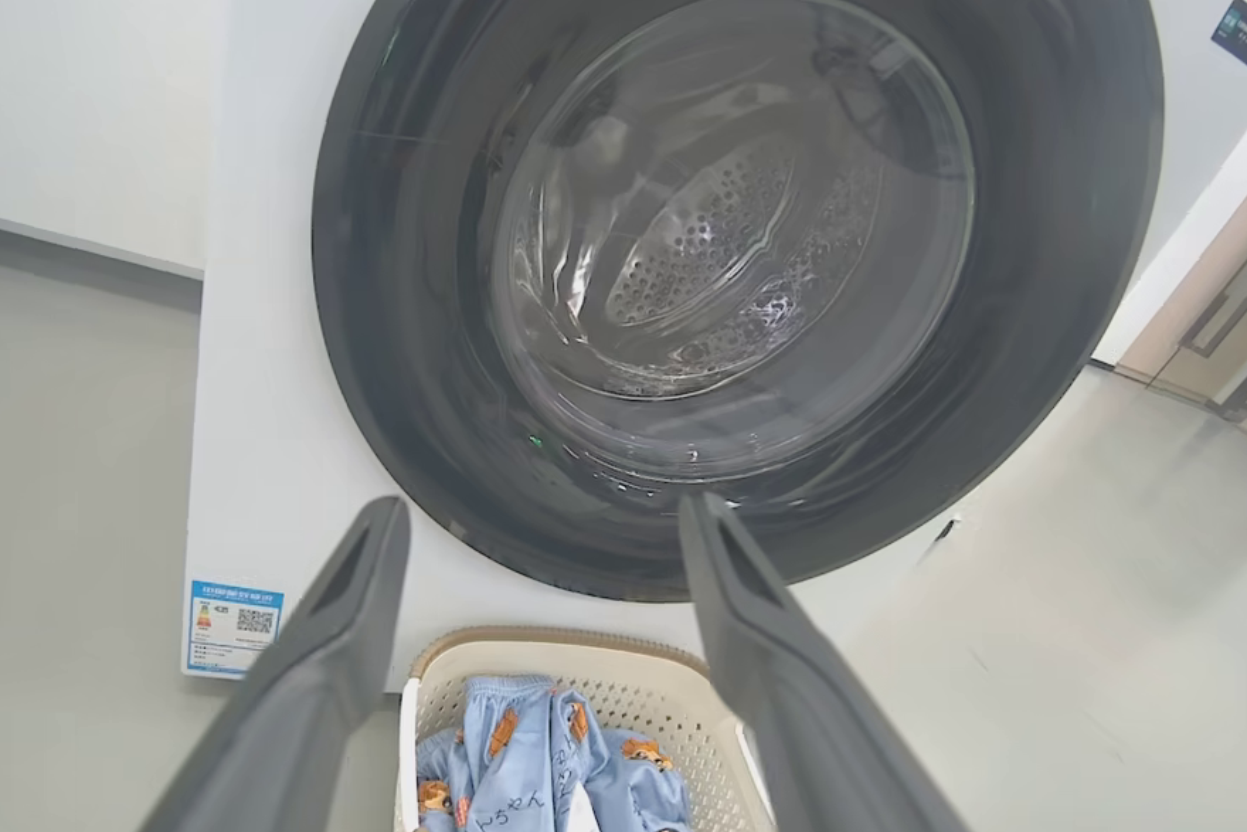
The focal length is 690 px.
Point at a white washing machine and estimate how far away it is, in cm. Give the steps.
Location: (689, 166)
Endpoints: (206, 291), (1120, 291)
Apparent span = 1120 - 206 = 914 px
Physical span ≈ 53.8 cm
Distance from the camera = focal length * physical span / apparent span = 690 * 53.8 / 914 = 40.6 cm
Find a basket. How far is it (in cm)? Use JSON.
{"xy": [645, 683], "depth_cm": 59.1}
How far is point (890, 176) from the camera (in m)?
0.423
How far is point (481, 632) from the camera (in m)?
0.522
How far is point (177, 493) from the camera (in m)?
0.691
